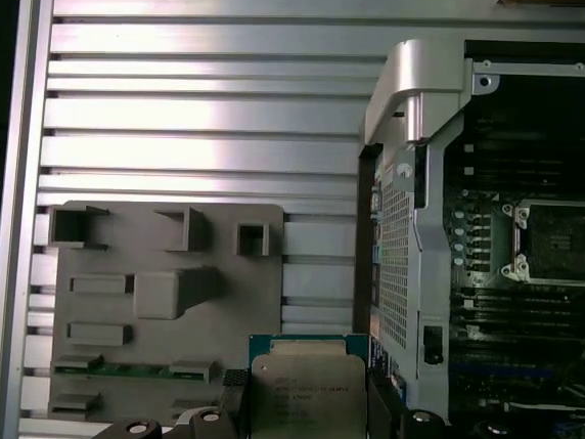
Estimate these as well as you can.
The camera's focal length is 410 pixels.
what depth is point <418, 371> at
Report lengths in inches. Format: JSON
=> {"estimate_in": 8.4}
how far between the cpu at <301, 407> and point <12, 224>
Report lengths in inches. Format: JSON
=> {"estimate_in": 15.2}
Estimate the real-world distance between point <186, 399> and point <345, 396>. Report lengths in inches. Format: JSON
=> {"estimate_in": 10.7}
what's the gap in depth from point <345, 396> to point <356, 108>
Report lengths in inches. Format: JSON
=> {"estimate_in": 10.0}
